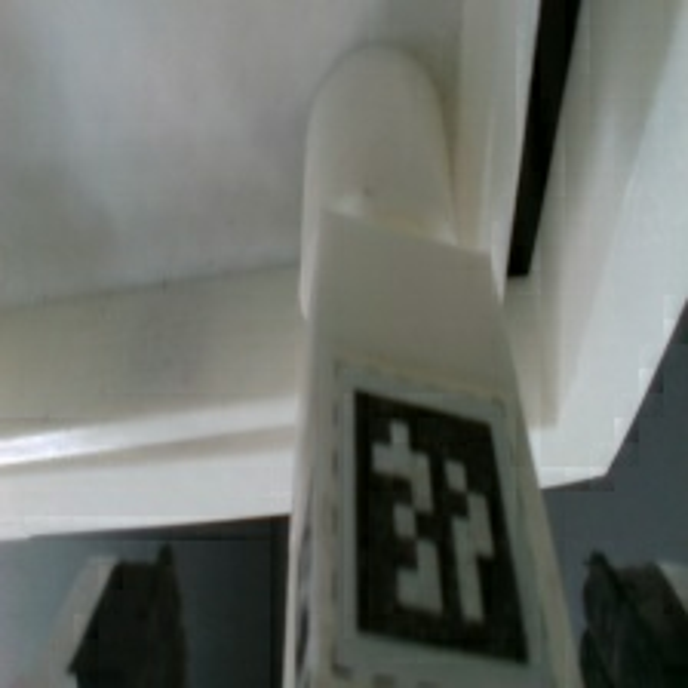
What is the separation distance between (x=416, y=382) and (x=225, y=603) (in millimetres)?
210

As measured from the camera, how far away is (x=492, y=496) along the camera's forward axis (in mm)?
66

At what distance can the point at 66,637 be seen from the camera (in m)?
0.069

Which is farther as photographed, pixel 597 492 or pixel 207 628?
pixel 207 628

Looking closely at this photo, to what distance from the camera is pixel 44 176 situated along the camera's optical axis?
0.403ft

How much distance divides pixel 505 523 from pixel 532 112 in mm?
74

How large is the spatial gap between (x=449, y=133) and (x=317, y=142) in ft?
0.104

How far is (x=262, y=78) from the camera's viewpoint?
4.38 inches

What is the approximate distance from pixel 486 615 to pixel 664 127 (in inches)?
2.45

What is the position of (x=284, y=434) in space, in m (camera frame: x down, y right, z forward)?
(0.015, -0.018, 0.134)

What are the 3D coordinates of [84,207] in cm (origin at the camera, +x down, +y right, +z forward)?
(-1.9, -6.9, 12.8)

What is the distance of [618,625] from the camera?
0.245ft

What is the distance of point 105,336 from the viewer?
0.140 metres

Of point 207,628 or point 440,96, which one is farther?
point 207,628

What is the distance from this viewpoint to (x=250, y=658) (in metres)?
0.291

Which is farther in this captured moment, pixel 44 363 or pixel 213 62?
pixel 44 363

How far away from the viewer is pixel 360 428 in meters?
0.067
